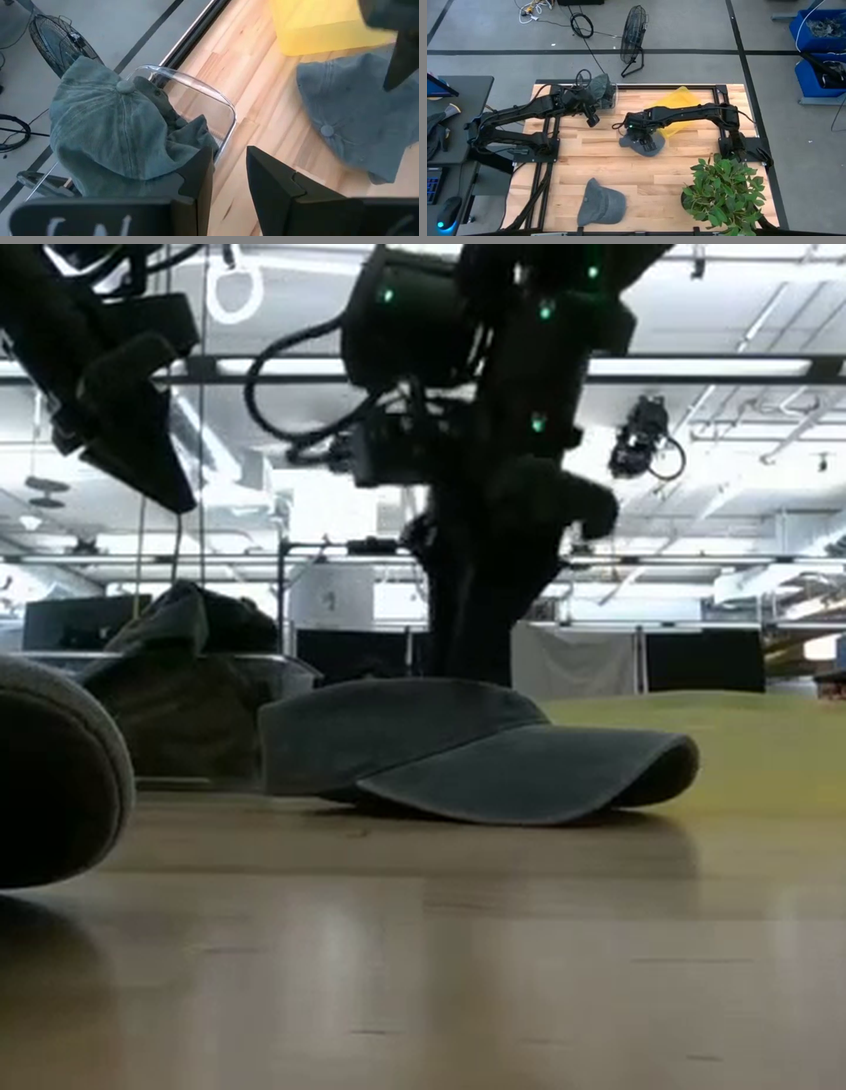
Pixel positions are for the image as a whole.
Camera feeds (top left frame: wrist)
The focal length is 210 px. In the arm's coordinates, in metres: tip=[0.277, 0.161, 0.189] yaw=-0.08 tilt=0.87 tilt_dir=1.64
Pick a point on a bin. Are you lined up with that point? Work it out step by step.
Bin: at (219, 107)
Spot straight below the gripper: (246, 205)
Offset right in the image ≈ -0.032 m
Offset up in the image ≈ 0.150 m
Image right, in the arm's axes = (cos(yaw), sin(yaw)) = (cos(-0.08), sin(-0.08)) = (0.997, -0.080)
Image up, in the arm's axes = (-sin(yaw), cos(yaw)) = (0.080, 0.997)
Move = offset right × image right + offset up × image up = -0.032 × (0.997, -0.080) + 0.150 × (0.080, 0.997) = (-0.020, 0.152) m
New position = tip + move = (0.277, 0.161) + (-0.020, 0.152) = (0.257, 0.313) m
Distance to move = √((-0.020)² + 0.152²) = 0.153 m
Lined up (within 0.02 m)? 0.153 ≥ 0.02, so no
